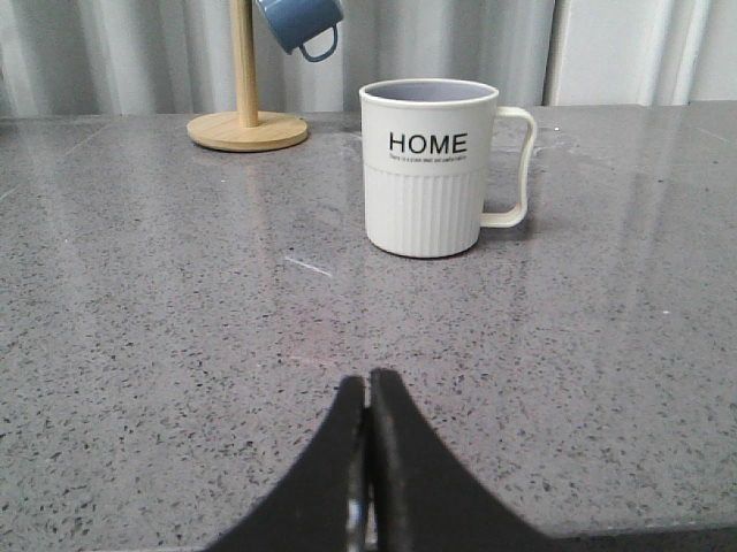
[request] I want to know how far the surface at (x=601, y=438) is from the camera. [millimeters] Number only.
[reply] 210
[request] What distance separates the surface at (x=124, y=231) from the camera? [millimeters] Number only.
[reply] 385
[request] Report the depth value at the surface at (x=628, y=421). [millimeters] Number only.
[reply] 218
